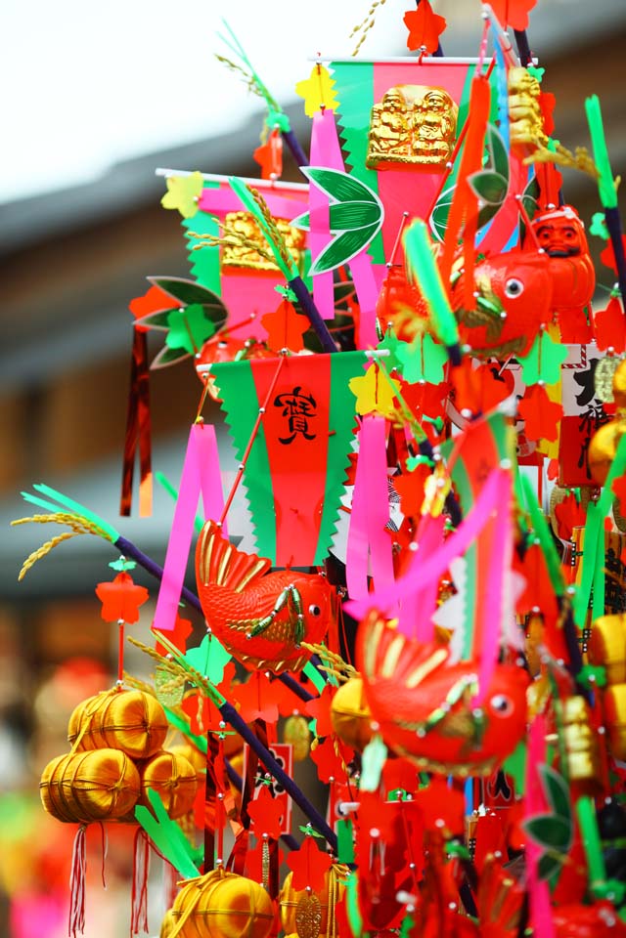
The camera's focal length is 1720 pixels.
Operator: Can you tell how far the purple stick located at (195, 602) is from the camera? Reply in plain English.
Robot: Depth: 90.2 cm.
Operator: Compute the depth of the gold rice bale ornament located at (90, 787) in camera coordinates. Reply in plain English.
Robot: The camera is 85.8 cm from the gold rice bale ornament located at (90, 787).
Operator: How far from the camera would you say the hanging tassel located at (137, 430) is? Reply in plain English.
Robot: The depth is 95.1 cm.
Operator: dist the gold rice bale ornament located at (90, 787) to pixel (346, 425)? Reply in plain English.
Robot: approx 22.1 cm
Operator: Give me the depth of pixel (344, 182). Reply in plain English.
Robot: The camera is 83.6 cm from pixel (344, 182).
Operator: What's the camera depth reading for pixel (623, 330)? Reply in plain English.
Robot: I'd say 77.2 cm.
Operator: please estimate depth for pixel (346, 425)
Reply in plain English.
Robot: About 84.4 cm.
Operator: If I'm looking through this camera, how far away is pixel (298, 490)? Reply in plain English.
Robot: 84.7 cm.
